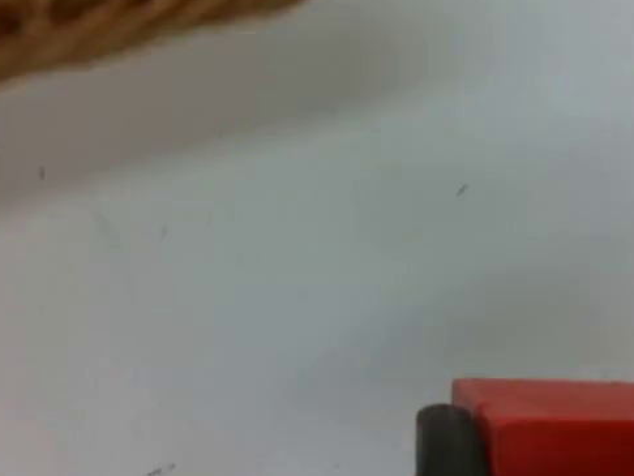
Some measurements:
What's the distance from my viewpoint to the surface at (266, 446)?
Approximately 33.5 centimetres.
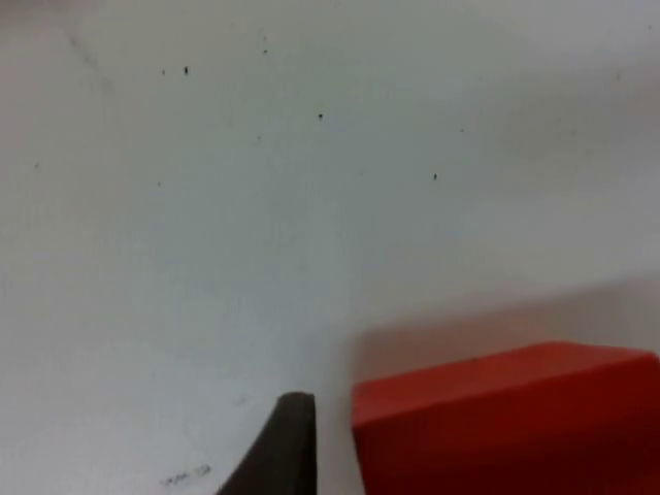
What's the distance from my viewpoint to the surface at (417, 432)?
Approximately 10.1 centimetres.
